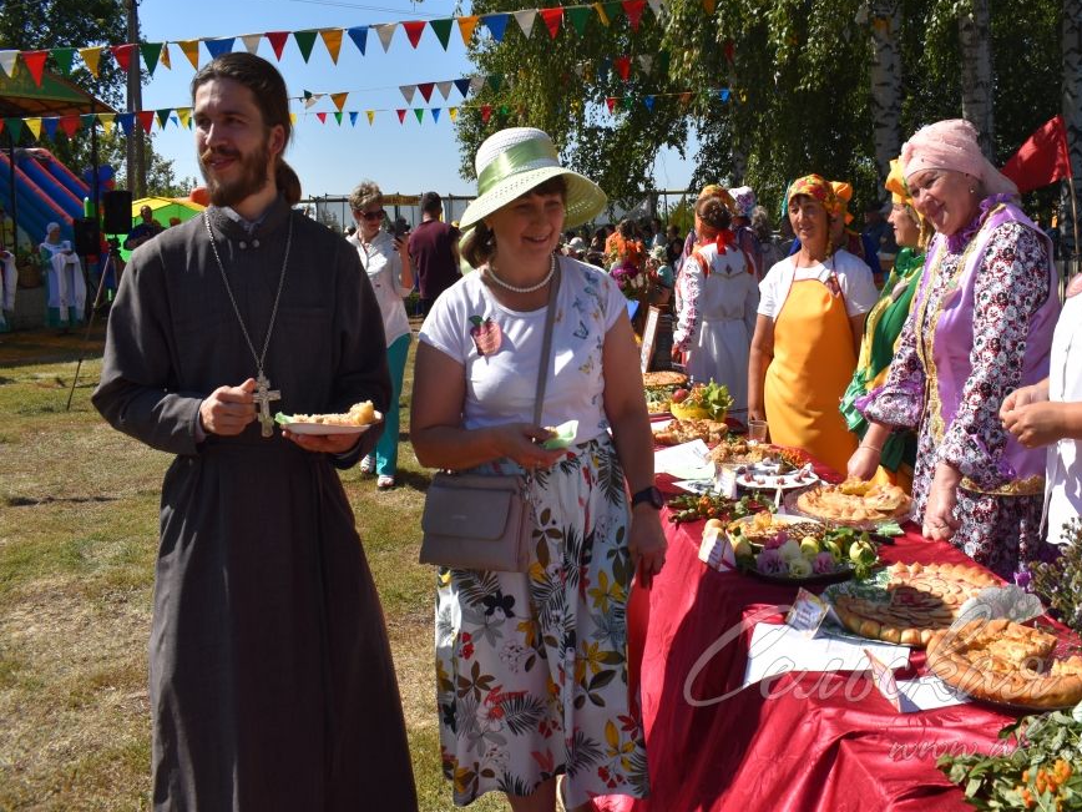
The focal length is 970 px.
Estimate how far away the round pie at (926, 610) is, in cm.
209.6
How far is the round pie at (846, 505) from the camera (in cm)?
280.7
